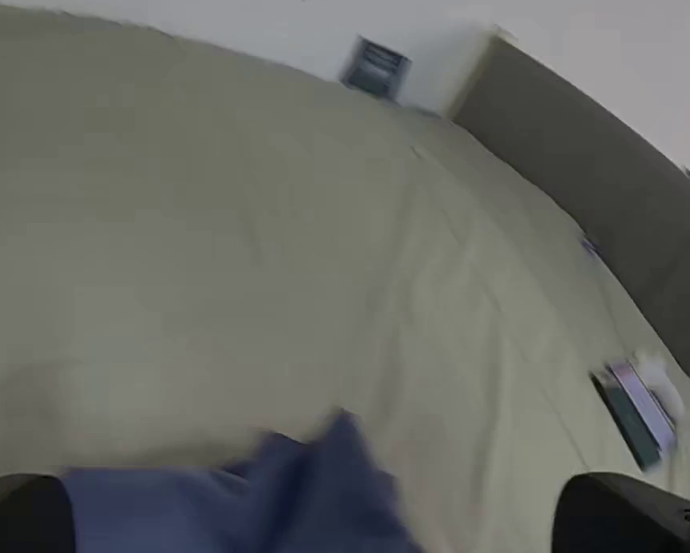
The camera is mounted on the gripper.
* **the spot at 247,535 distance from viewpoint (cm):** 24.1
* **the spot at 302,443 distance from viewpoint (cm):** 32.0
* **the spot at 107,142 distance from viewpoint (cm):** 50.3
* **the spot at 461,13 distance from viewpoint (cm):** 112.8
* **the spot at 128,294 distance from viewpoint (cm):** 35.0
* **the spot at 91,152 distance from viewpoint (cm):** 47.5
